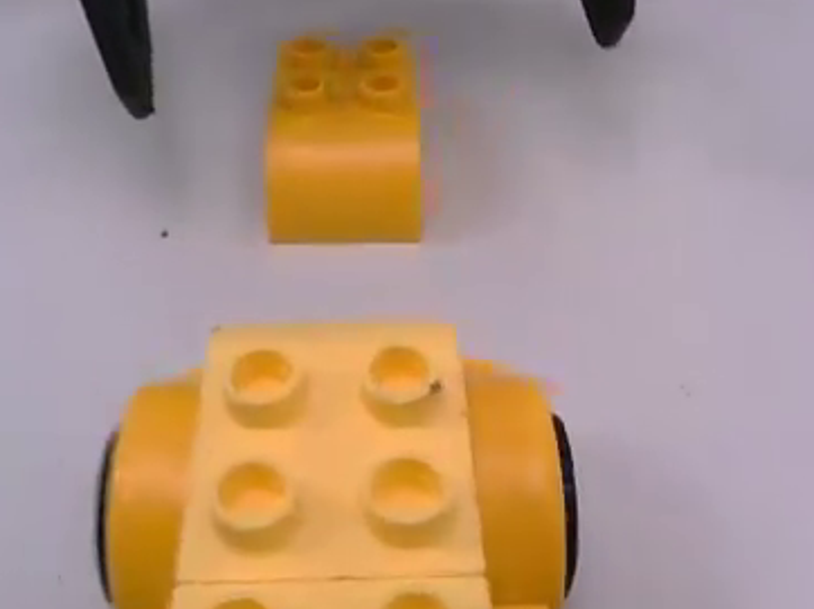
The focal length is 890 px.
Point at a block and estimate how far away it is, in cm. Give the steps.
Pixel: (345, 160)
Edges: (265, 141), (420, 137)
Apparent span = √((420 - 265)² + (141 - 137)²) = 155 px
Actual span ≈ 3.1 cm
Distance from the camera = focal length × actual span / apparent span = 890 × 3.1 / 155 = 17.8 cm
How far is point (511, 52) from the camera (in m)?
0.239
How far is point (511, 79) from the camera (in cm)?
22.8
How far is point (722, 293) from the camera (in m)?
0.171
